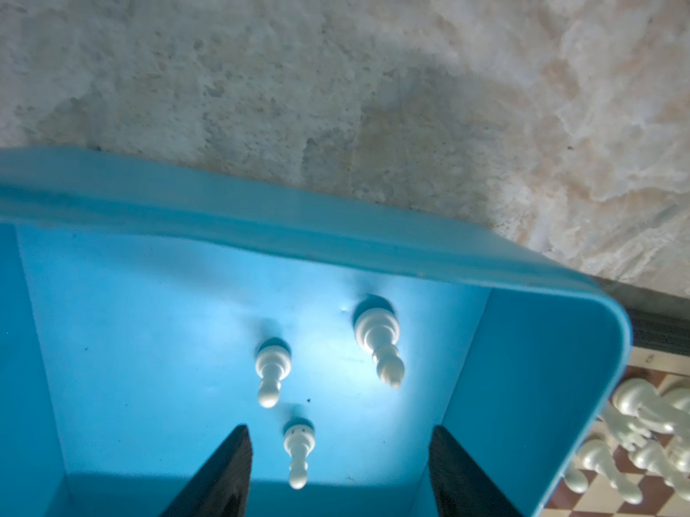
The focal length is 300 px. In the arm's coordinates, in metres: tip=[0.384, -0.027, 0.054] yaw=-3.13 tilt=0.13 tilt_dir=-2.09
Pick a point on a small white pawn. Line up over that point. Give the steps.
Small white pawn: pixel (298, 449)
Spot straight below the gripper: (330, 356)
Gap right in the picture ~ -0.016 m
Gap up in the picture ~ -0.043 m
Picture right, in the arm's axes = (cos(yaw), sin(yaw)) = (cos(-3.13), sin(-3.13)) = (-1.000, -0.012)
Picture up, in the arm's axes = (-sin(yaw), cos(yaw)) = (0.012, -1.000)
Move = gap right * picture right + gap up * picture up = -0.016 * (-1.000, -0.012) + (-0.043) * (0.012, -1.000) = (0.015, 0.043) m
Goal = tip + move = (0.384, -0.027) + (0.015, 0.043) = (0.399, 0.016) m
Length of the move = sqrt(0.015**2 + 0.043**2) = 0.046 m
Lined up before the move (within 0.02 m)? 0.046 >= 0.02, so no
